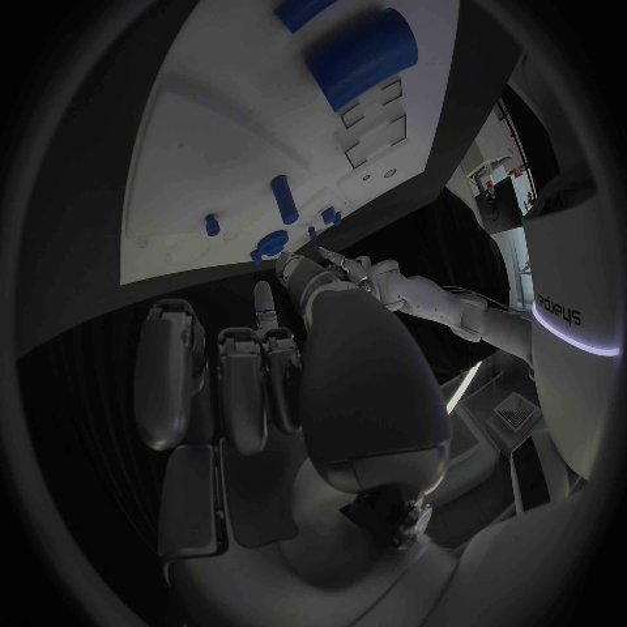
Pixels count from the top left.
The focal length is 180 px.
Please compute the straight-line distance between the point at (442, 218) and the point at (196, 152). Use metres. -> Somewhere around 1.537 m.
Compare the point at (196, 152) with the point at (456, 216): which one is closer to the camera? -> Looks like the point at (196, 152).
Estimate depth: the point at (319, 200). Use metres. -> I'd estimate 0.248 m.
